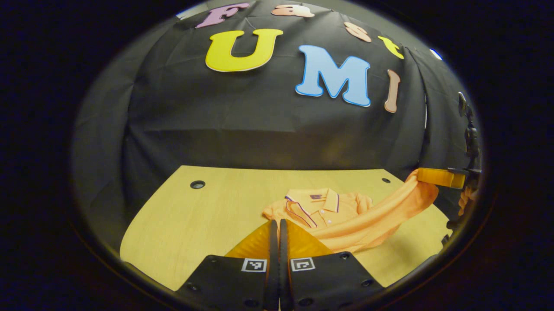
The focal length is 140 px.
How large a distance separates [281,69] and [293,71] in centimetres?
5.6

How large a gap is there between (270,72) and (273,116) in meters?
0.24

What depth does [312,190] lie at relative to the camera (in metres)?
0.50

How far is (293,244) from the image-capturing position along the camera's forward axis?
0.09 m

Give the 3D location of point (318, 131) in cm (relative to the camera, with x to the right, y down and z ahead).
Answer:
(20.1, -14.8, 63.0)

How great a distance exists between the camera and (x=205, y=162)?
639 mm

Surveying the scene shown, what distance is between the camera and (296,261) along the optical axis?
61 millimetres

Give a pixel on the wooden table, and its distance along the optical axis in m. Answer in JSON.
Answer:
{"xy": [194, 216], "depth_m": 0.307}

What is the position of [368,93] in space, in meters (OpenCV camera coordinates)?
(0.522, -0.420, 0.565)

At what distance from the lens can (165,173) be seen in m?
0.63

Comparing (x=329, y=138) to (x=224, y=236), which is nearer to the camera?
(x=224, y=236)

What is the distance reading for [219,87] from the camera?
515 mm

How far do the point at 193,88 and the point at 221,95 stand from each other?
159 mm

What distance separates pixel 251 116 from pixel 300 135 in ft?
0.80

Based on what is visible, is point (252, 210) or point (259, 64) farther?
point (259, 64)

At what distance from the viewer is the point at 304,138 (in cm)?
63.4

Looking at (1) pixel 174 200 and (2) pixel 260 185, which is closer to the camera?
(1) pixel 174 200

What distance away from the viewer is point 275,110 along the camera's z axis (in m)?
0.58
